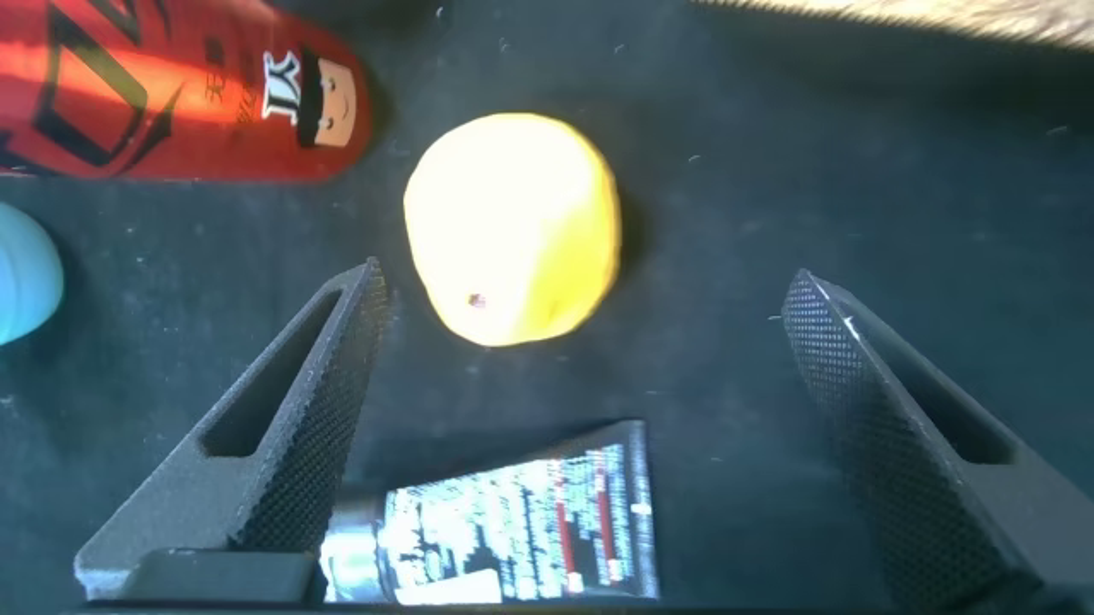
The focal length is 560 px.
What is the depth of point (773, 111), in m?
0.178
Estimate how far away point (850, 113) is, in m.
0.173
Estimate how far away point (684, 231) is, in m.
0.193
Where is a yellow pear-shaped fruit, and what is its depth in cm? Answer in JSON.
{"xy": [510, 204], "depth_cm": 14.2}
